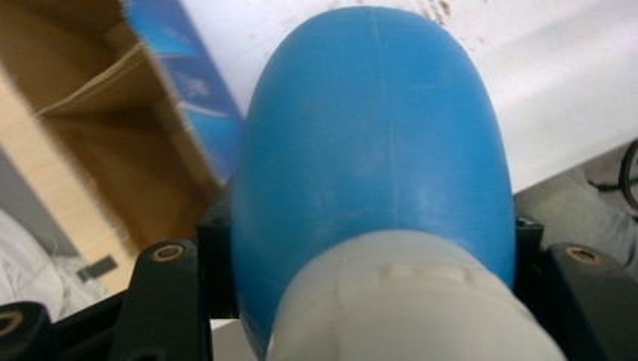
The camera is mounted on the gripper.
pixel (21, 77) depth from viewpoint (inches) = 9.2
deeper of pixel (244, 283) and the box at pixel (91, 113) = box at pixel (91, 113)
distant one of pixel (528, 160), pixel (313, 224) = pixel (528, 160)
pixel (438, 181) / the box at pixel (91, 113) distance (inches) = 12.3
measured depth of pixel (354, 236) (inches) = 2.8
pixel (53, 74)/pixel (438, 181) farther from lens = pixel (53, 74)
